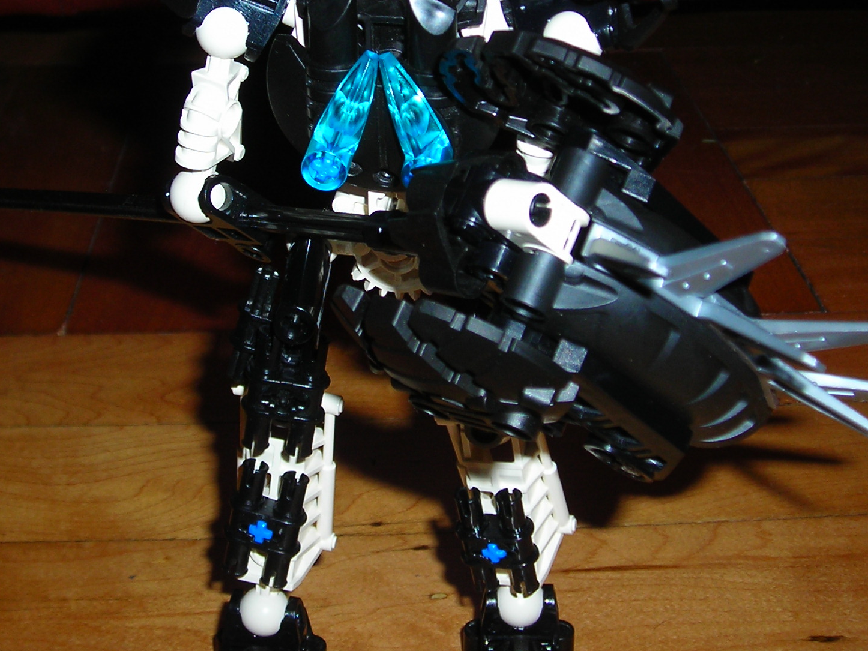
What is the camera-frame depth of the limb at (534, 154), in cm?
34.1
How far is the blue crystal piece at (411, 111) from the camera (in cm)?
31.1
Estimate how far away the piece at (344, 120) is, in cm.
31.1
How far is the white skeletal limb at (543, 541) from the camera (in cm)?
34.8
